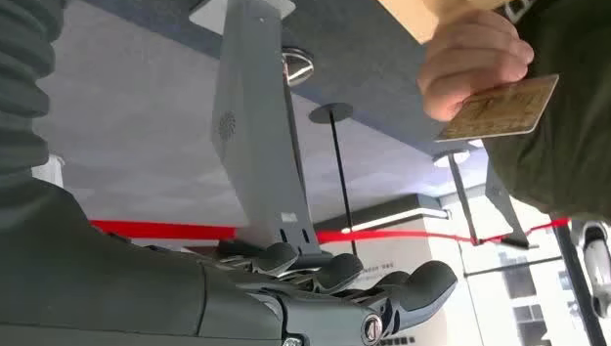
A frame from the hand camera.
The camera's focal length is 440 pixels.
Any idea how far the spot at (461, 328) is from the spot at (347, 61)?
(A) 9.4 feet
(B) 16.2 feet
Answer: (B)
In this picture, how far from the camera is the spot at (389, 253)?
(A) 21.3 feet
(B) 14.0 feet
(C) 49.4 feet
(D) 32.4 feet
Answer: (A)
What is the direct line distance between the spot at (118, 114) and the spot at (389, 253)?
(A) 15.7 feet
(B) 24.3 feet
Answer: (A)
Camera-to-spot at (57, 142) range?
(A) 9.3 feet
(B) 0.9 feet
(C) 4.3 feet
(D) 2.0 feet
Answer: (A)
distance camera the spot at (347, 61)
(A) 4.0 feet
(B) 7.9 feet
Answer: (B)
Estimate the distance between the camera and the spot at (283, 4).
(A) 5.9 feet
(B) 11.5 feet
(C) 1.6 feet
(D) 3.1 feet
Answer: (A)
